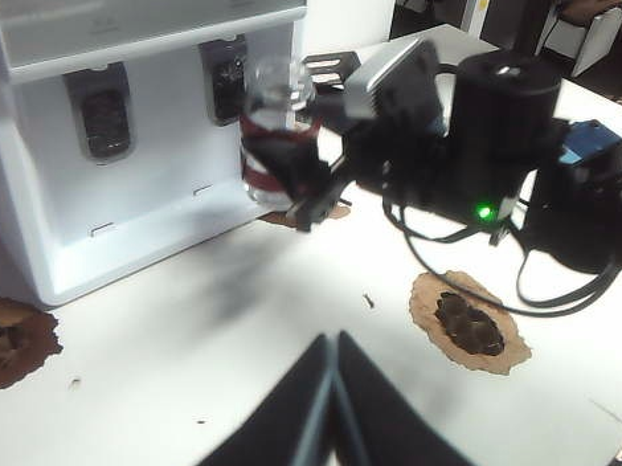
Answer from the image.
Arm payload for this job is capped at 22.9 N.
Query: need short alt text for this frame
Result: Black robot hand by a white unit
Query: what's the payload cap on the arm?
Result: The arm's payload is capped at 22.9 N.
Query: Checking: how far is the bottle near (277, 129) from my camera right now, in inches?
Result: 17.3
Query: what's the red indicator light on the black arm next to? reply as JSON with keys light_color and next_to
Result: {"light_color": "green, not red", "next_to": "black cables"}
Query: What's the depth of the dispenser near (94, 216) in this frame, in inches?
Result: 21.3
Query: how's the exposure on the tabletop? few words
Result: Very bright, close to washed out
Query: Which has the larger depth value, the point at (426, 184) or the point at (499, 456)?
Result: point at (499, 456)
